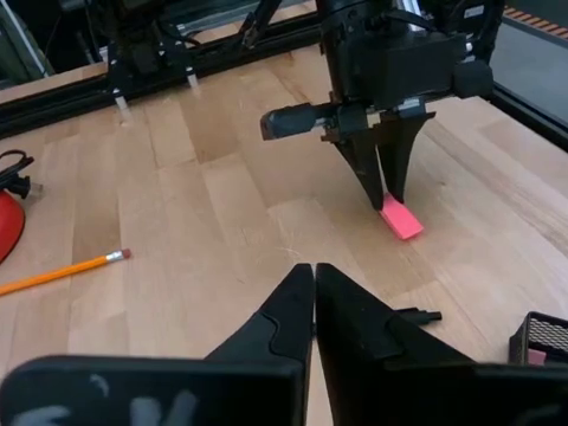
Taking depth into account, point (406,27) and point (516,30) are 247 cm apart.
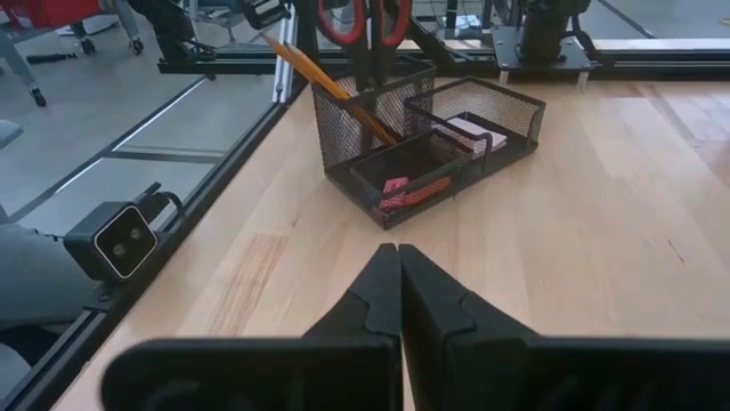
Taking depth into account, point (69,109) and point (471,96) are 334 cm apart.
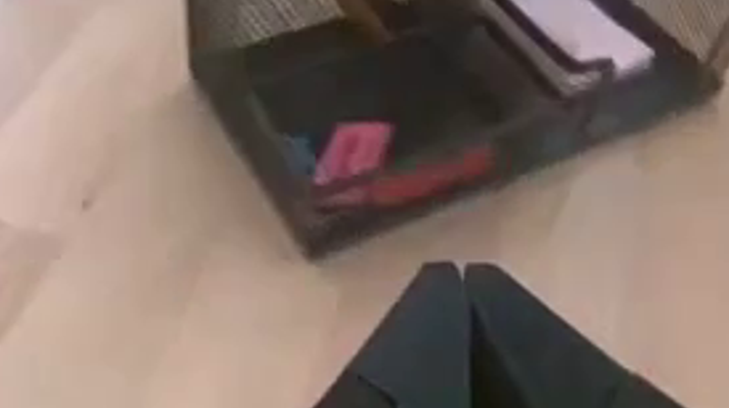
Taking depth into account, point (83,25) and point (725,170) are 27 cm apart.
